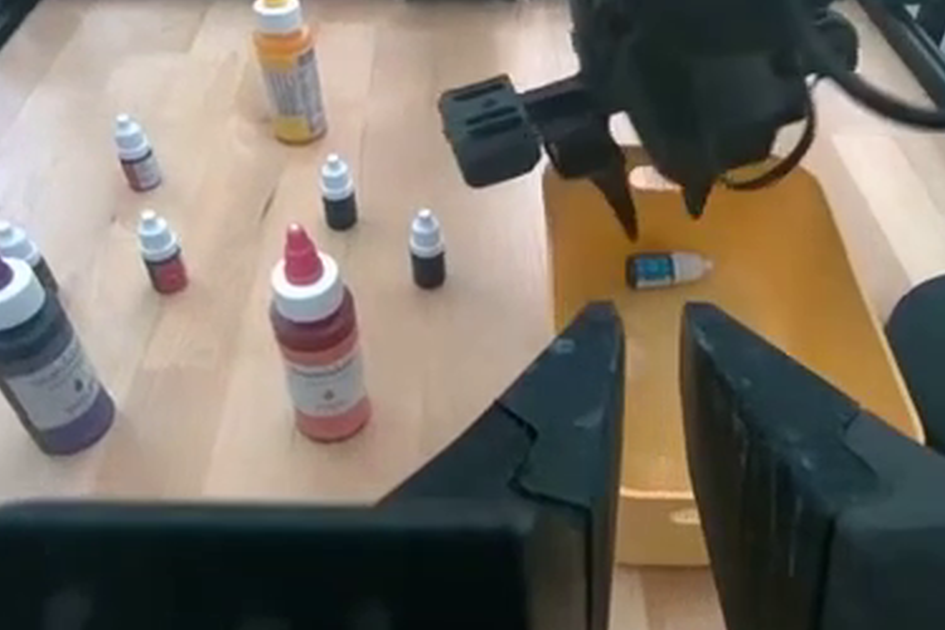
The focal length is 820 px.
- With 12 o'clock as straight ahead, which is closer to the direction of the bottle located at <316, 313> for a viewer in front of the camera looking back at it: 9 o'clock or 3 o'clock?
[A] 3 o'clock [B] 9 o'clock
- A
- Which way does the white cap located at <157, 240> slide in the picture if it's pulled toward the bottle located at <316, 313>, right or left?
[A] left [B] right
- B
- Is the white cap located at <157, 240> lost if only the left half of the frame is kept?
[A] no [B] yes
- A
